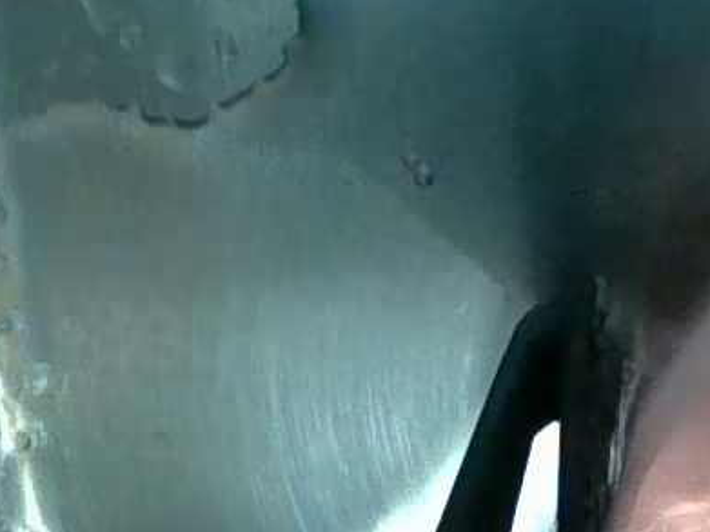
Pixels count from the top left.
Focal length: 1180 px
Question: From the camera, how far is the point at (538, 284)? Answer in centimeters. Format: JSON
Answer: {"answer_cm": 12.3}

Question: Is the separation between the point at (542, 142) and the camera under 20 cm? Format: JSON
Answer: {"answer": true}

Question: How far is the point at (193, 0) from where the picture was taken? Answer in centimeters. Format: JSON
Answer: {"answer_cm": 11.4}

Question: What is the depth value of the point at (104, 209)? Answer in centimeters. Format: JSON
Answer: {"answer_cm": 12.3}

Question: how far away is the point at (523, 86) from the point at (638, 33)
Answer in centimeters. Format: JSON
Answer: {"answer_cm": 1.2}

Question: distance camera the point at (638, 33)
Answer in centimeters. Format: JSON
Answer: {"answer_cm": 11.1}

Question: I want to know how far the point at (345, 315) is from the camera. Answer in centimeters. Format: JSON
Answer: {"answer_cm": 12.6}

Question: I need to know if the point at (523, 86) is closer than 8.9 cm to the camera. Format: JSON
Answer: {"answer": false}

